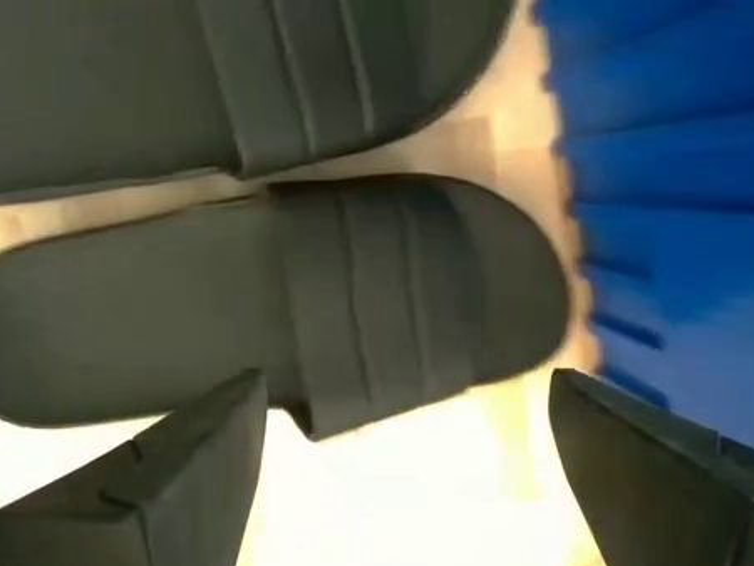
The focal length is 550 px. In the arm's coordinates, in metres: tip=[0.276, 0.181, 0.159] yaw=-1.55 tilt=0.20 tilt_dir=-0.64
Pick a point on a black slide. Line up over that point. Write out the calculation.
Black slide: pixel (371, 287)
Where the gripper would land: (360, 284)
Gap right in the image ~ 0.004 m
Gap up in the image ~ -0.002 m
Image right, in the arm's axes = (cos(yaw), sin(yaw)) = (cos(-1.55), sin(-1.55)) = (0.021, -1.000)
Image up, in the arm's axes = (-sin(yaw), cos(yaw)) = (1.000, 0.021)
Move = gap right * image right + gap up * image up = 0.004 * (0.021, -1.000) + (-0.002) * (1.000, 0.021) = (-0.002, -0.004) m
New position = tip + move = (0.276, 0.181) + (-0.002, -0.004) = (0.274, 0.177) m
Length of the move = sqrt((-0.002)**2 + (-0.004)**2) = 0.004 m
Lined up before moving (within 0.02 m)? 0.004 < 0.02, so yes
